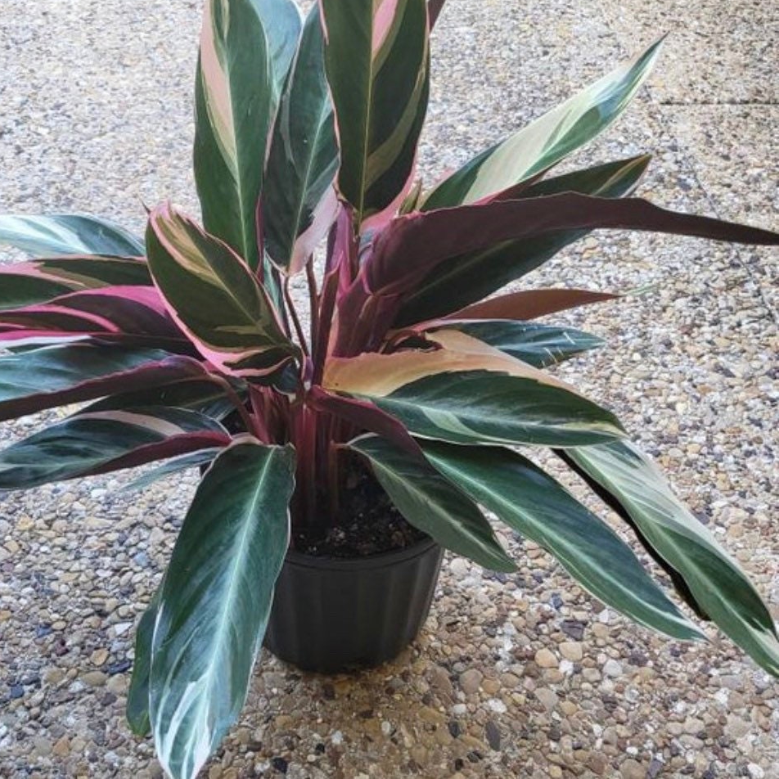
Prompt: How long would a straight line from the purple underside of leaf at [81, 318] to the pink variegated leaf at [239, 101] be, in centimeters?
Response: 25 centimeters.

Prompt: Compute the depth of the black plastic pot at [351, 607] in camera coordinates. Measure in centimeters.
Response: 170 centimeters.

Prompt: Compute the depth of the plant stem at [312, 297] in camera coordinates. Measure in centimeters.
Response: 161 centimeters.

